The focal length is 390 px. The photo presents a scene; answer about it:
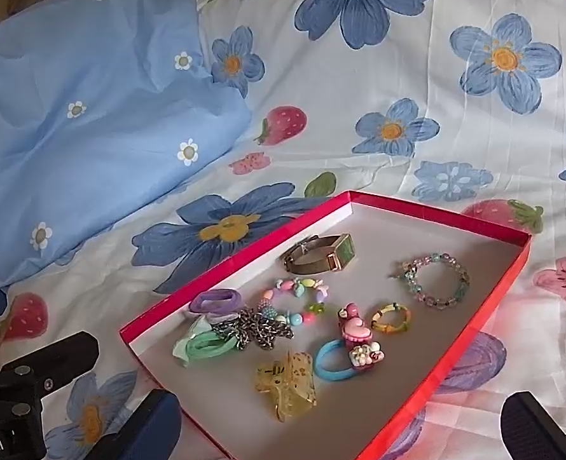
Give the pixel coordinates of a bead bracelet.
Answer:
[434,277]

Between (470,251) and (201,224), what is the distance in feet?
1.189

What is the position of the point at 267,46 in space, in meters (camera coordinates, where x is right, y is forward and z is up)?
(-0.043, 0.766, 0.390)

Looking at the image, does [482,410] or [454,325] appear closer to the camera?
[482,410]

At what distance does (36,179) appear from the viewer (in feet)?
2.021

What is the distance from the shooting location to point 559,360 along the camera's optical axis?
0.203 meters

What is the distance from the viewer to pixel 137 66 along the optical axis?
838mm

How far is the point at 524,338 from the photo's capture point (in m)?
0.228

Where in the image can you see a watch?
(320,250)

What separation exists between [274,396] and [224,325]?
9.3 cm

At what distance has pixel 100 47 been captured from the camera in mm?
780

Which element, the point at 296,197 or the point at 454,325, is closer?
the point at 454,325

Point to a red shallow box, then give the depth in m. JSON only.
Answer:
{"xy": [379, 448], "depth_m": 0.168}

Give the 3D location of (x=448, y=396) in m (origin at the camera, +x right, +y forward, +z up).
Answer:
(0.098, 0.203, -0.099)

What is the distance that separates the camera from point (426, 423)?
191mm

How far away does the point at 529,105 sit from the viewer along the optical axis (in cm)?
50.5

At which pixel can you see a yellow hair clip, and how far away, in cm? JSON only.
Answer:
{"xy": [286, 382], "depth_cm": 21.3}

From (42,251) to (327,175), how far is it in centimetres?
47.5

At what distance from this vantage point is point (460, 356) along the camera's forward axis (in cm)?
22.6

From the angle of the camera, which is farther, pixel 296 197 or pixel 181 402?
pixel 296 197

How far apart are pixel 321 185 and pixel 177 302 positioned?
13.23 inches
